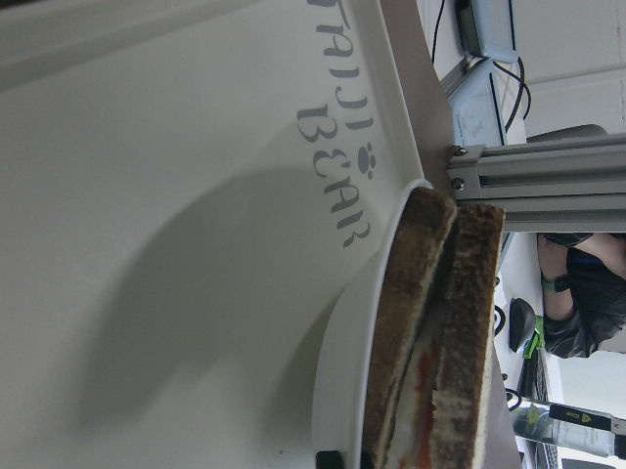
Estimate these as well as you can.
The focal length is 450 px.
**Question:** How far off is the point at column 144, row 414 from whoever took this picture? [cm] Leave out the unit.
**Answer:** 14.6

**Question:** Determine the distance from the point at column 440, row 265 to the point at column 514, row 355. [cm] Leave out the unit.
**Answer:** 87.1

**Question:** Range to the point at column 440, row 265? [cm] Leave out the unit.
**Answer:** 15.2

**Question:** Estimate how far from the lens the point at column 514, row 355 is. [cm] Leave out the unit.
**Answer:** 91.2

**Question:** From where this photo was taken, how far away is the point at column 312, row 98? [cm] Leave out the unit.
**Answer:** 21.7

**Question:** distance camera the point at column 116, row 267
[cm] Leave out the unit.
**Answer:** 13.9

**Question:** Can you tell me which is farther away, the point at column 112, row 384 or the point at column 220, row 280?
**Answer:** point at column 220, row 280

